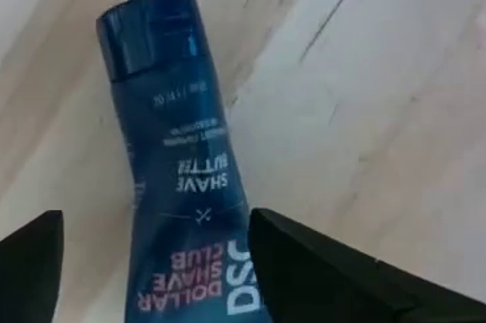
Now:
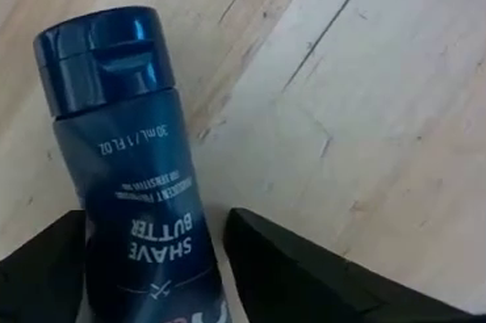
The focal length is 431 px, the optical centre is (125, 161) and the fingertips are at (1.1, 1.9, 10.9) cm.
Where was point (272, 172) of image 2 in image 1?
[290, 130]
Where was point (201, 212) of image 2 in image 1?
[233, 158]
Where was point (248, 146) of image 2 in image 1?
[269, 109]
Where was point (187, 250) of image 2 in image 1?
[224, 183]
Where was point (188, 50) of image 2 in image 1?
[218, 30]
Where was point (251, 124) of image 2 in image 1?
[271, 91]
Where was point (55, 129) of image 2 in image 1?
[112, 91]
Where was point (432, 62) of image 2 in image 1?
[423, 37]
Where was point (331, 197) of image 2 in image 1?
[339, 150]
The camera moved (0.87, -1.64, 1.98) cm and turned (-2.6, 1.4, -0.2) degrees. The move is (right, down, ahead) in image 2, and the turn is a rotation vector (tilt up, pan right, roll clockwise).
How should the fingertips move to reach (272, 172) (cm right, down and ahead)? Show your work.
Same point in image 1: (290, 130)
Lens distortion: small
With the camera's turn undone = (290, 130) rotated by (2.6, -1.4, 0.2) degrees = (279, 111)
Shift in y = 111 - 172 = -61 px
Pixels from centre = 111 - 161 = -50 px
Depth = (focal length * move down - pixels from centre * move ahead) / shift = (431 * (-1.64) - (-50) * 1.98) / (-61) = (-706.84 - (-99)) / (-61) = -607.84 / (-61) = 10.0 cm
Right of the camera = (x - centre x) * depth / focal length = (272 - 125) * 10.0 / 431 = 3.4 cm
Down from the camera = (y - centre y) * depth / focal length = (172 - 161) * 10.0 / 431 = 0.3 cm
Offset = (right, down, depth) - fingertips = (3.4, 0.3, 10.0) - (1.1, 1.9, 10.9) = (2.3, -1.6, -0.9) cm
Is that point where the fingertips would close? no
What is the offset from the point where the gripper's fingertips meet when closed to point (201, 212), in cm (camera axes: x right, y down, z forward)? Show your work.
Same point in image 1: (233, 158)
Lens distortion: small
With the camera's turn undone = (233, 158) rotated by (2.6, -1.4, 0.2) degrees = (222, 139)
Shift in y = 139 - 212 = -73 px
Pixels from centre = 139 - 161 = -22 px
Depth = (focal length * move down - pixels from centre * move ahead) / shift = (431 * (-1.64) - (-22) * 1.98) / (-73) = (-706.84 - (-43.56)) / (-73) = -663.28 / (-73) = 9.1 cm
Right of the camera = (x - centre x) * depth / focal length = (201 - 125) * 9.1 / 431 = 1.6 cm
Down from the camera = (y - centre y) * depth / focal length = (212 - 161) * 9.1 / 431 = 1.1 cm
Offset = (right, down, depth) - fingertips = (1.6, 1.1, 9.1) - (1.1, 1.9, 10.9) = (0.5, -0.8, -1.8) cm
Is that point where the fingertips would close? maybe
